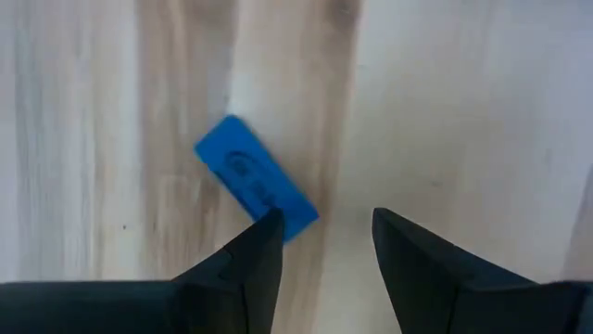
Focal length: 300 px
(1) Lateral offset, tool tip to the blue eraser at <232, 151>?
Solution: left by 3.5 cm
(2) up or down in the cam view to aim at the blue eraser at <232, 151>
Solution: up
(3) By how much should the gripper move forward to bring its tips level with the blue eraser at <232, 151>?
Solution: approximately 1.2 cm
